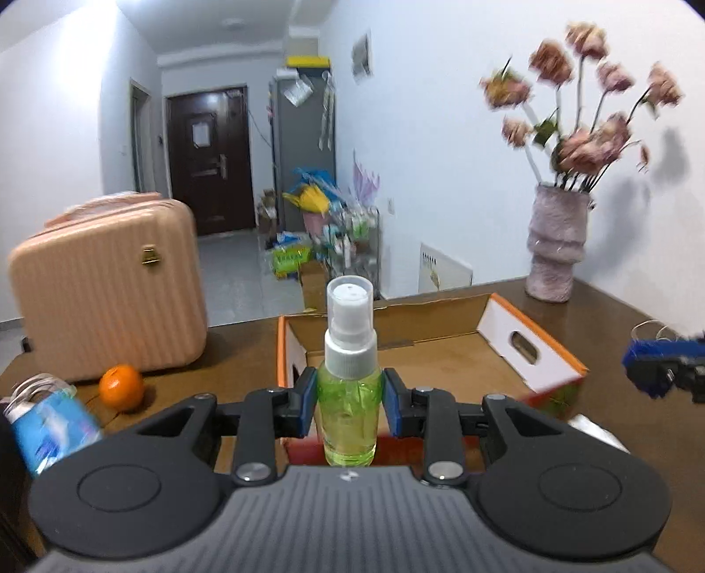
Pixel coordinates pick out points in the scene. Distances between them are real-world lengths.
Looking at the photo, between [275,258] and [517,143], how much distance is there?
7.896 ft

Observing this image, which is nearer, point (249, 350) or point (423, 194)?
point (249, 350)

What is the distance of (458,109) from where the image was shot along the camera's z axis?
113.7 cm

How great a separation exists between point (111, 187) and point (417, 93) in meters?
2.416

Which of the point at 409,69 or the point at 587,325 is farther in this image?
the point at 409,69

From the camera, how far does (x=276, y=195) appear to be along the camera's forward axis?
2.963m

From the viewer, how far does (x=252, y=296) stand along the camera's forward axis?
8.258 ft

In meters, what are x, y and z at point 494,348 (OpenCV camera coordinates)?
(0.220, 0.086, 0.470)

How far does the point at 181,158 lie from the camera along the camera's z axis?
3.867 metres

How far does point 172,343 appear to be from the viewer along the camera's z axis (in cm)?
40.7

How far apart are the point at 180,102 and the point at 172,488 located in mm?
4981

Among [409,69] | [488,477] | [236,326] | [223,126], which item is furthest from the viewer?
[223,126]

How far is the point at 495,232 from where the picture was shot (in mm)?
1096

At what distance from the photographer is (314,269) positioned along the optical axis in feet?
7.539

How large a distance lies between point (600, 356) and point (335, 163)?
285.9cm

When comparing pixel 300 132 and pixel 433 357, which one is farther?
pixel 300 132

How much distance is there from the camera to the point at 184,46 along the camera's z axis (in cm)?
288.7

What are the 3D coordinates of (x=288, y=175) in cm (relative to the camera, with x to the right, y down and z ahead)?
(-57.3, -107.5, 283.4)

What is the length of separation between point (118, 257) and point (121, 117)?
304.4 cm

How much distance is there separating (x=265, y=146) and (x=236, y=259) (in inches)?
73.22

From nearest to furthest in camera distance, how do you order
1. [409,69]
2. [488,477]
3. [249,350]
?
1. [488,477]
2. [249,350]
3. [409,69]

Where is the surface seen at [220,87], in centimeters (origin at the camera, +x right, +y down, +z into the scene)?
(-180.3, -284.3, 363.2)

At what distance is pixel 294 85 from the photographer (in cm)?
250.7
